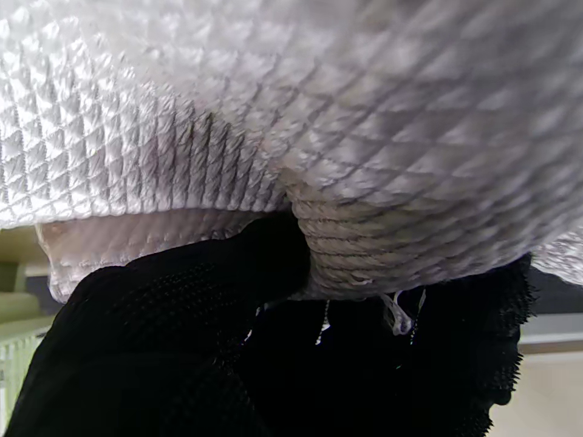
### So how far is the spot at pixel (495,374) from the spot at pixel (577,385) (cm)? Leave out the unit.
51.0

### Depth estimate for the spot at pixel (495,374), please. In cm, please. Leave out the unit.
9.6

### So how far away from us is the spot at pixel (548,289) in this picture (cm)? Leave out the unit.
51.3

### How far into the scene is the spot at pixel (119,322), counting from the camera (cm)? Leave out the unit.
5.7

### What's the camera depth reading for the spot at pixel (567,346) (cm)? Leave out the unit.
48.4

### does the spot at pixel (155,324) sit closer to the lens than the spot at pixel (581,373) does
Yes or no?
Yes.

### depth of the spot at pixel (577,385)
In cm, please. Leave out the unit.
46.5

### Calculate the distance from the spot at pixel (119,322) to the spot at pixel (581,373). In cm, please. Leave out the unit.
60.9

